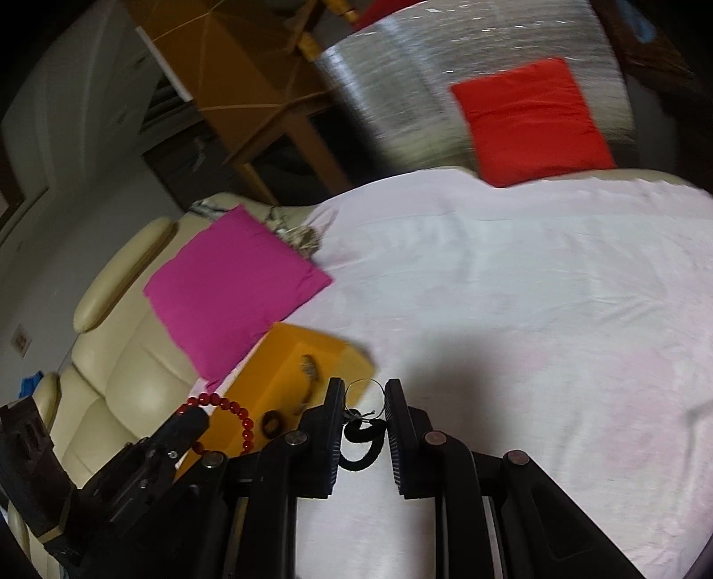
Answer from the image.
Estimate how far the spot at pixel x=414, y=520 lies from the spot at pixel x=208, y=374 in the physical scene. Round it.

0.52 m or so.

Determine the distance from the spot at pixel x=190, y=426 to the spot at pixel x=189, y=311. Round it.

Just about 0.49 m.

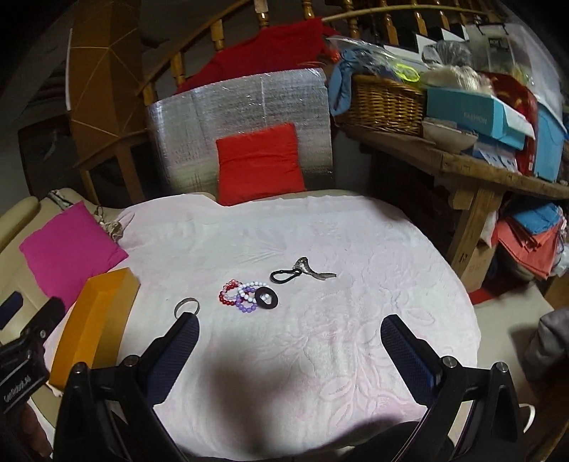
Estimate how far the spot at pixel x=312, y=347 lies from the spot at pixel x=315, y=366 in the physical scene. Round it.

0.03 m or so.

Determine the distance from the spot at pixel x=354, y=152 to the spot at pixel x=303, y=366. Round it.

Just about 1.11 m.

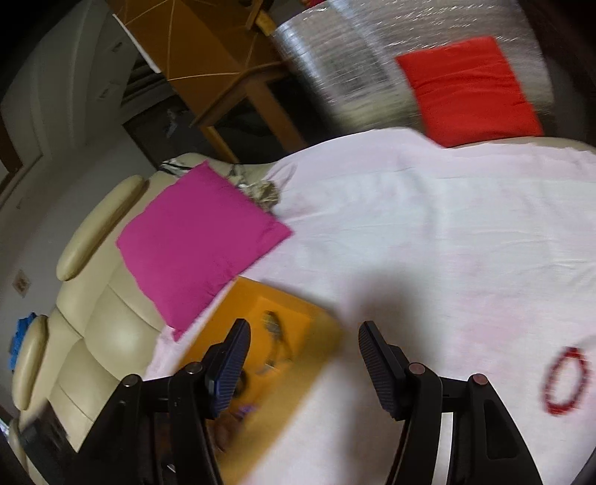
Estimate how far the spot at pixel x=412, y=346 lies from the spot at pixel x=234, y=401 in the physical scene. Round it.

0.24 m or so.

Determine the distance from the spot at pixel x=441, y=155 to the spot at pixel x=130, y=187. Round it.

Just about 0.97 m.

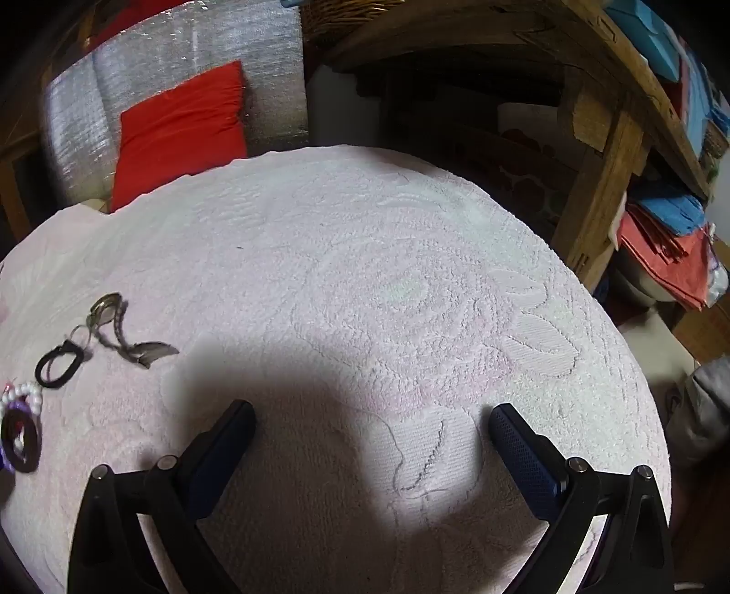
Estimate how far the spot at pixel x=303, y=505 lies from the spot at pixel x=363, y=192 in the physical scene. Round it.

0.27 m or so.

Determine the distance from the spot at pixel x=519, y=187 to the spot at pixel x=237, y=351. Round it.

Just about 0.56 m.

